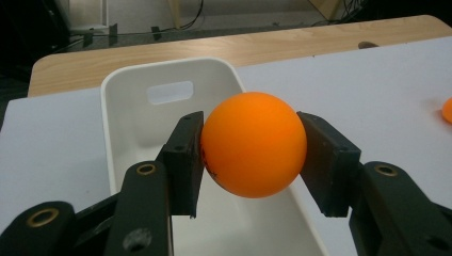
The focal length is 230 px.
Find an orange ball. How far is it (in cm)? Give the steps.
Location: (253, 134)
Edges: (202, 154), (305, 135)
Apparent span = sqrt((305 - 202)^2 + (154 - 135)^2) = 105 px
Physical span ≈ 4.0 cm
Depth = focal length * physical span / apparent span = 230 * 4.0 / 105 = 8.8 cm
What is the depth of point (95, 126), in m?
0.259
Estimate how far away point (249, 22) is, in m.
1.697
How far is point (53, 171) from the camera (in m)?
0.225
